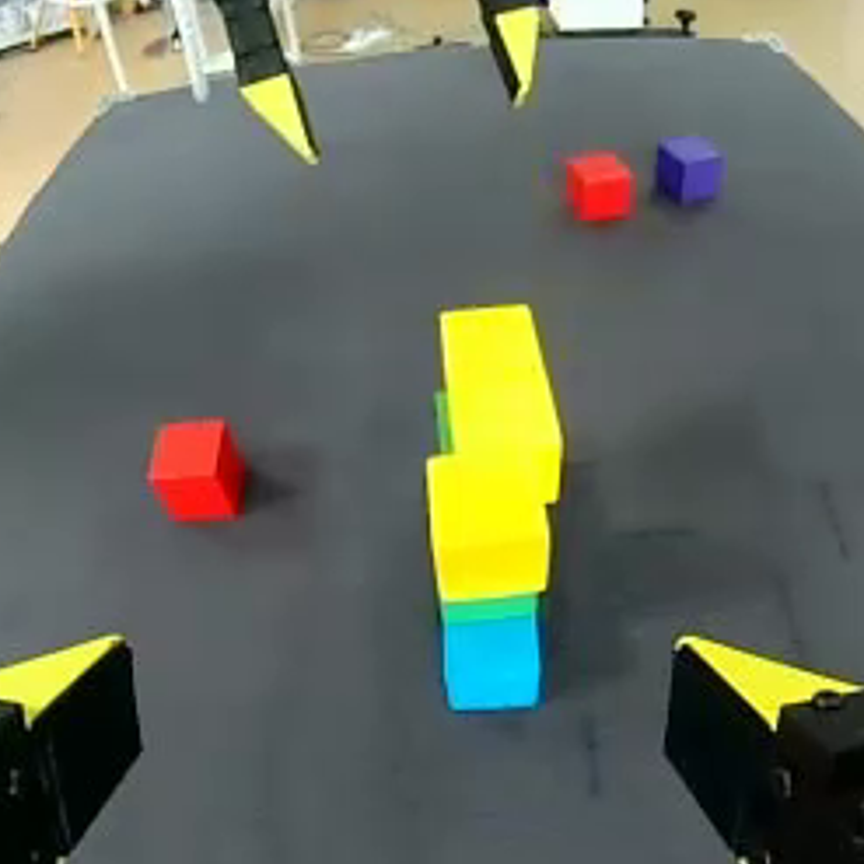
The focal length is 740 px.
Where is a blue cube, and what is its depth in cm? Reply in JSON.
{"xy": [487, 652], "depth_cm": 22.1}
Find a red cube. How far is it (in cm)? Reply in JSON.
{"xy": [190, 459], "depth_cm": 29.0}
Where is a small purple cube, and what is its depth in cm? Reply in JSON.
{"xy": [690, 169], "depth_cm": 41.8}
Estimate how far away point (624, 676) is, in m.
0.238
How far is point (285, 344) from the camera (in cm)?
37.9
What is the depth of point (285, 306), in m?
0.400
